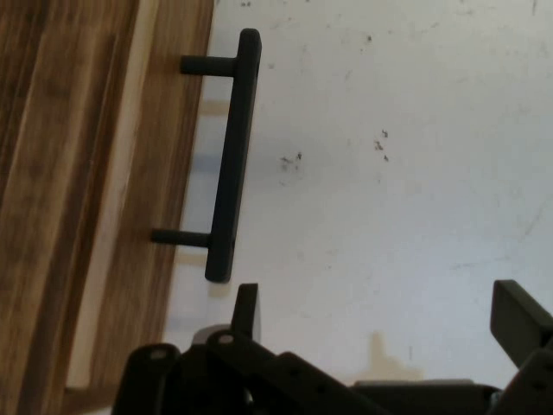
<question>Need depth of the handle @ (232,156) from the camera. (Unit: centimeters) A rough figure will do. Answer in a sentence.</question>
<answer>The handle @ (232,156) is at a depth of 35 cm.</answer>
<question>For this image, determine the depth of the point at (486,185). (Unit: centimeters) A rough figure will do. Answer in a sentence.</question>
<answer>The point at (486,185) is at a depth of 40 cm.</answer>
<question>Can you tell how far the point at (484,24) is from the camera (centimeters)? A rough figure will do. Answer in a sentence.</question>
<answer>The depth of the point at (484,24) is 43 cm.</answer>
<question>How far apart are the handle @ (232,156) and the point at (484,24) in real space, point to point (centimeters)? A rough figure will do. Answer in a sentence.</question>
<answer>The distance from the handle @ (232,156) to the point at (484,24) is 24 cm.</answer>
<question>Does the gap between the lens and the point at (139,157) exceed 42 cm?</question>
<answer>No</answer>
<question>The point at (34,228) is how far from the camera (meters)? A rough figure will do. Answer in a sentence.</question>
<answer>The range from the camera to the point at (34,228) is 0.29 m.</answer>
